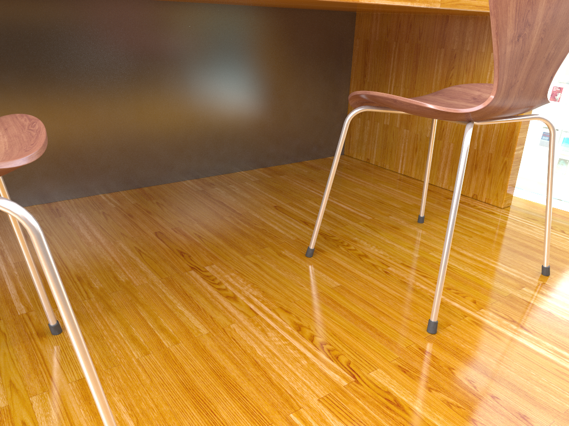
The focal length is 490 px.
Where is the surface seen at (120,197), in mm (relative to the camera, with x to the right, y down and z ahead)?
(-494, -46, 1486)

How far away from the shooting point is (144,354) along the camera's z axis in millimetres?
812

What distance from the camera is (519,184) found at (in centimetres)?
161

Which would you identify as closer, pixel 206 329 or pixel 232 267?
pixel 206 329

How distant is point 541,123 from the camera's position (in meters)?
1.52

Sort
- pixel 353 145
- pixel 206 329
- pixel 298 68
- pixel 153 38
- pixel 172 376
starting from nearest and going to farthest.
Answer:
pixel 172 376
pixel 206 329
pixel 153 38
pixel 298 68
pixel 353 145

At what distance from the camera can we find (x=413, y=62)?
5.57ft

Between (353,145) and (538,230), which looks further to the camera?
(353,145)

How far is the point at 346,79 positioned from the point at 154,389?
1.51 metres

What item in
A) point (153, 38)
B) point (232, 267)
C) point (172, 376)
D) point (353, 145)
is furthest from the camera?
point (353, 145)

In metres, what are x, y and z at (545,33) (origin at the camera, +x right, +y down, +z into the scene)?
(0.44, -0.30, 0.83)

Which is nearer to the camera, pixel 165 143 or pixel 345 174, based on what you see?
pixel 165 143

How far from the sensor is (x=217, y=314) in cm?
93

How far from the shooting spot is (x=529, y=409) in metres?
0.73

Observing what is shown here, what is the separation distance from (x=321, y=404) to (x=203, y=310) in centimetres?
32

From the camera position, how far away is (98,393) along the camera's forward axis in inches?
21.0

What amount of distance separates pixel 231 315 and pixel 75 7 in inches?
37.1

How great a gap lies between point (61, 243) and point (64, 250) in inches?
1.6

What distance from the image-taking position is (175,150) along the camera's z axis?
161 cm

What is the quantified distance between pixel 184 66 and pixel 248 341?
0.99 m

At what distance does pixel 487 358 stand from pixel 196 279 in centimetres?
58

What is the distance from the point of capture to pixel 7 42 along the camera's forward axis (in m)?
1.24

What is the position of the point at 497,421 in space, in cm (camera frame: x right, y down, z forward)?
(31, 30, 71)
